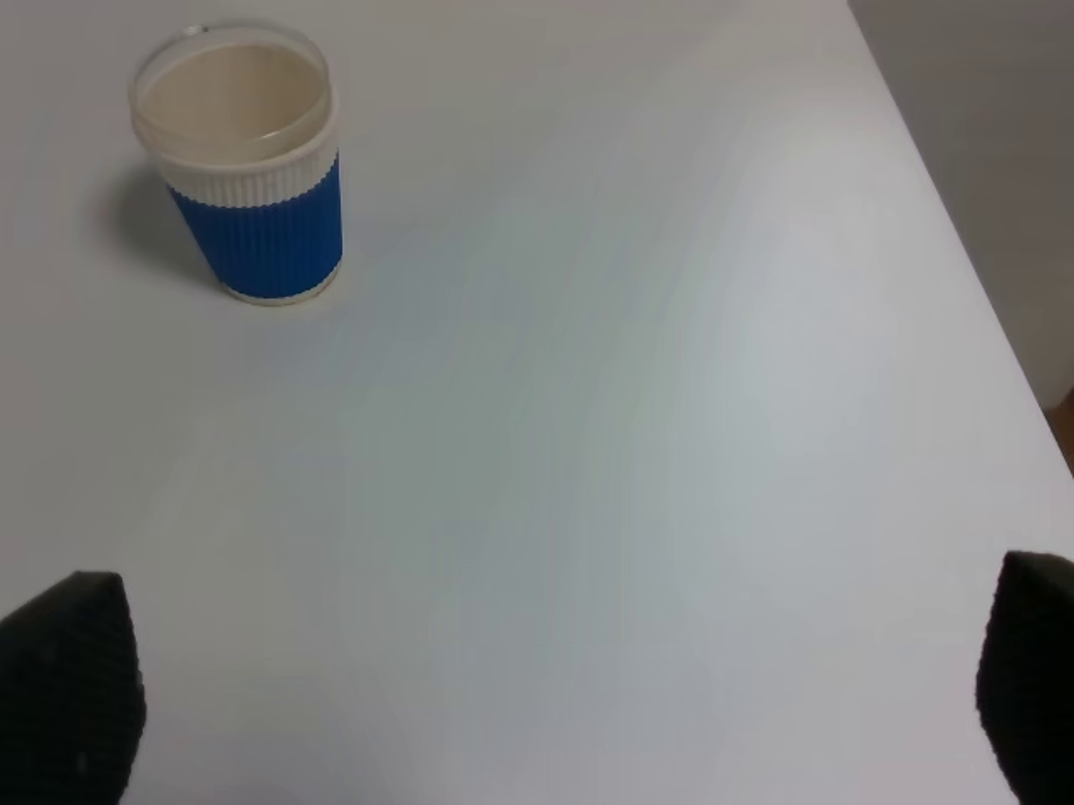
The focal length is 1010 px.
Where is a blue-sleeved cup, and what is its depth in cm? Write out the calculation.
Location: (254, 168)
Edges: (163, 178), (338, 148)
Span in the image = √((338 − 163)² + (178 − 148)²) = 178 px
Actual span ≈ 6.9 cm
Distance = focal length × actual span / span in the image = 1010 × 6.9 / 178 = 39.2 cm
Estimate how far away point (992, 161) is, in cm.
88.9
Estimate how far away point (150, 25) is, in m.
0.576
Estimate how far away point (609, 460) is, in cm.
42.5
